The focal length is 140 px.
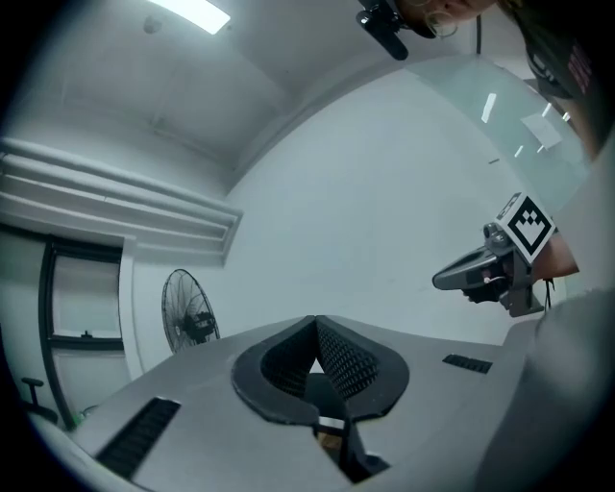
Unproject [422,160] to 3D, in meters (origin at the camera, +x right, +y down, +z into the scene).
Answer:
(0.580, -0.441, 0.585)

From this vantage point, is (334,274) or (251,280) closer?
(334,274)

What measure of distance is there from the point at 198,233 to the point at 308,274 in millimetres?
1359

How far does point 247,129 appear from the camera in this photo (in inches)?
63.57

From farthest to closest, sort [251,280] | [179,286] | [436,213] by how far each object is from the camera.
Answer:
[251,280] > [179,286] > [436,213]

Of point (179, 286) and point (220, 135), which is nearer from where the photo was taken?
point (179, 286)

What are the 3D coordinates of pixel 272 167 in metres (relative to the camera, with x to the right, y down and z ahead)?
(-0.363, -0.739, 1.262)

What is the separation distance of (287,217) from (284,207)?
0.10 m

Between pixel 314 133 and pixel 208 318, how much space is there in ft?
5.37

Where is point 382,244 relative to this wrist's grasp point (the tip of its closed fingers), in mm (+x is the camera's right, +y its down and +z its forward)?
(343, -58, 557)

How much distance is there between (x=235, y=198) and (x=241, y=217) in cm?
35.9

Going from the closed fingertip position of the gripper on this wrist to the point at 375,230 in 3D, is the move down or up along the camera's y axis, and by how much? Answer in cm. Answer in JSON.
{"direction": "up", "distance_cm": 13.1}

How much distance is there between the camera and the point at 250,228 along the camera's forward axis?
1.31 m

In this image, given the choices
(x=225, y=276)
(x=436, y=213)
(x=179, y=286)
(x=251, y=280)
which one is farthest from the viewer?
(x=225, y=276)

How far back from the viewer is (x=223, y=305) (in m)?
1.32

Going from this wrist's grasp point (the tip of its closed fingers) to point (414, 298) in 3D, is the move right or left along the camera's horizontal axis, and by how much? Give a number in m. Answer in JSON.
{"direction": "right", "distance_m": 0.456}

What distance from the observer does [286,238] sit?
1019mm

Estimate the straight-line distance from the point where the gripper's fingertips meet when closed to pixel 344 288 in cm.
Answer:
67.7

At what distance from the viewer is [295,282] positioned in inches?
36.47

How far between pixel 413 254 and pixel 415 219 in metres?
0.16

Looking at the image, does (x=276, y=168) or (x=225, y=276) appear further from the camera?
(x=225, y=276)

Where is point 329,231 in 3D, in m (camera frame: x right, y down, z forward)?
(0.107, -0.084, 0.840)

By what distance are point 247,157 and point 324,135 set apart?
54.47 inches

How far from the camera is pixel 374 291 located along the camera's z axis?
65.5cm

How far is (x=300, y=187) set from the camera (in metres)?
1.02

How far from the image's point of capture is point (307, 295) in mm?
864

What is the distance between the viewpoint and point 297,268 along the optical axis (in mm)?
932
